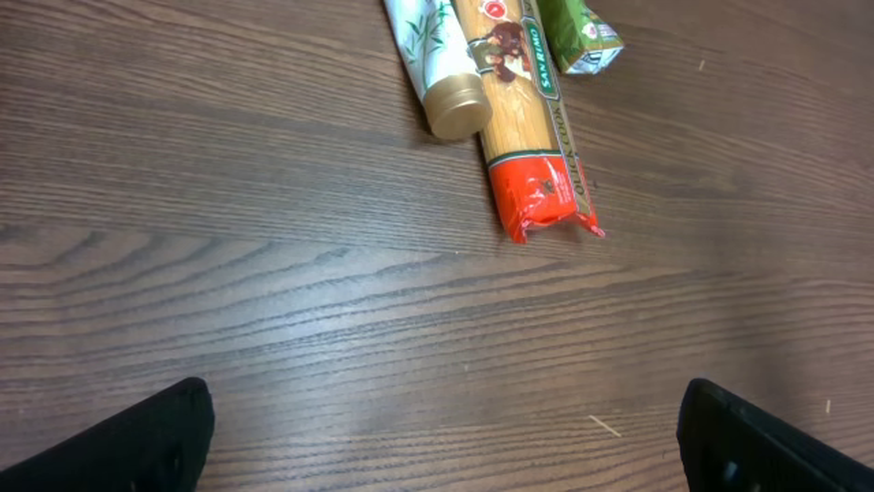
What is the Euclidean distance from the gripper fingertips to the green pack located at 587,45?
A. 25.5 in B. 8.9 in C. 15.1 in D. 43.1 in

C

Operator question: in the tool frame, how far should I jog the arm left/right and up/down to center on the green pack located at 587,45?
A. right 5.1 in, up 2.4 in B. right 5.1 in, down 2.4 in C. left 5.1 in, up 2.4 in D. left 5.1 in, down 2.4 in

A

